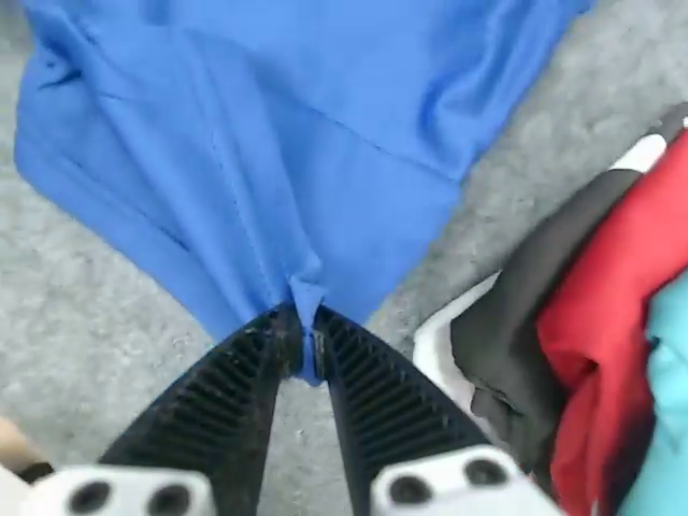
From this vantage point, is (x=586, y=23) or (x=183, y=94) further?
(x=586, y=23)

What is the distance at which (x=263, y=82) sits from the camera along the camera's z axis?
0.543 feet

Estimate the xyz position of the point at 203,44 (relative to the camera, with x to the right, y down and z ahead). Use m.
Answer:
(-0.043, -0.066, 0.156)

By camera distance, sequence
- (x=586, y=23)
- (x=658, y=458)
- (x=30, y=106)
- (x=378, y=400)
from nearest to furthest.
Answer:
(x=378, y=400), (x=658, y=458), (x=30, y=106), (x=586, y=23)

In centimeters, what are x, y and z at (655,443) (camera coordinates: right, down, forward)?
(8.7, 5.2, 13.3)

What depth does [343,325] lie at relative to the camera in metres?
0.123

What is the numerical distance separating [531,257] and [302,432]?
12.8 centimetres

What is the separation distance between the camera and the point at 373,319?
0.698ft

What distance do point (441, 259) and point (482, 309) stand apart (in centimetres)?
3.6

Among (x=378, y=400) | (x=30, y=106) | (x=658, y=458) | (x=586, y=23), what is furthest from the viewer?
(x=586, y=23)

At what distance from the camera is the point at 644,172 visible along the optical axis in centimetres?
18.3

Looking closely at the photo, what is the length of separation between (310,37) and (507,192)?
0.101 m

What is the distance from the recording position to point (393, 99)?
174mm

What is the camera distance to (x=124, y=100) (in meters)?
0.152

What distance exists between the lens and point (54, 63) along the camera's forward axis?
0.152 metres

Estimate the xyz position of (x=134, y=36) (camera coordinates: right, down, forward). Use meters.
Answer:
(-0.062, -0.066, 0.151)

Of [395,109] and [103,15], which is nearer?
[103,15]

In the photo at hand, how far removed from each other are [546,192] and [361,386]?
5.69 inches

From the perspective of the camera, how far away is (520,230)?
211mm

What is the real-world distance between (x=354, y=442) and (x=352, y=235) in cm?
10.1

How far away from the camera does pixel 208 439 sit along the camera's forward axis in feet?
0.285

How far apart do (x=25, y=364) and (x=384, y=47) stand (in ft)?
0.592

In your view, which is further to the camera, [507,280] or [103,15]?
[507,280]
